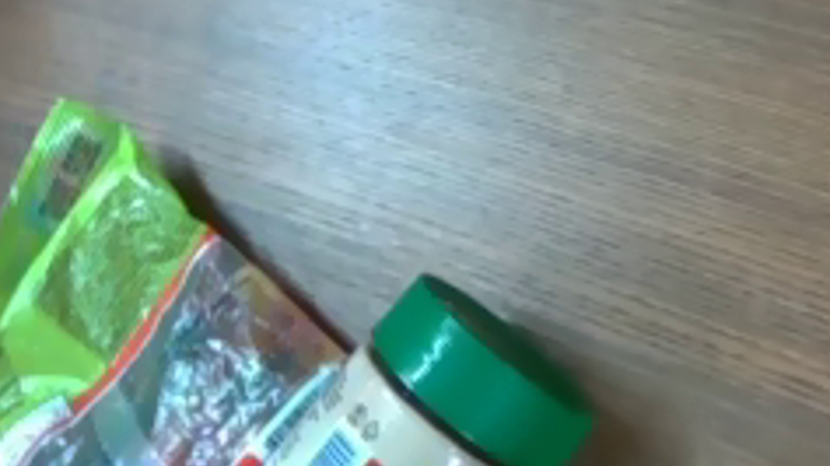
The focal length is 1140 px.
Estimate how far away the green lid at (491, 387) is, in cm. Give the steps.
Physical span ≈ 6.3 cm
Endpoints: (393, 305), (570, 453)
Apparent span = √((570 - 393)² + (453 - 305)²) = 231 px
Depth = focal length · physical span / apparent span = 1140 · 6.3 / 231 = 31.1 cm
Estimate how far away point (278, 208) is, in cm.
40.6
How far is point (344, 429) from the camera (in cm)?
30.0
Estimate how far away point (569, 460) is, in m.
0.320
